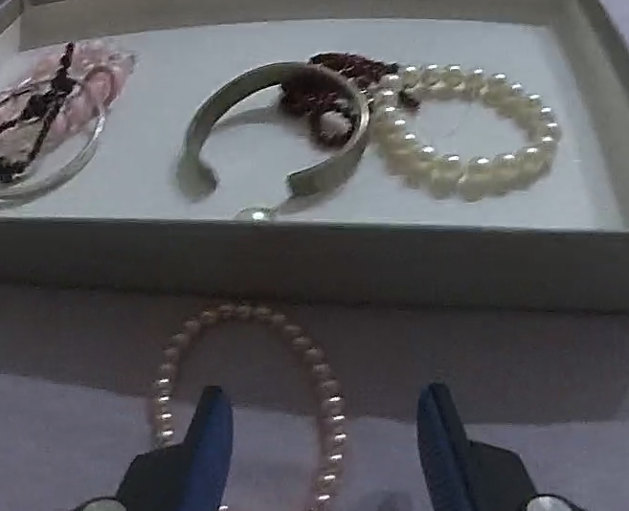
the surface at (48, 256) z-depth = 16 centimetres
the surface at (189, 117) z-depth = 24 centimetres
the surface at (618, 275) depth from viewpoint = 14 centimetres
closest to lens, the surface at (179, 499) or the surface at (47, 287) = The surface at (179, 499)
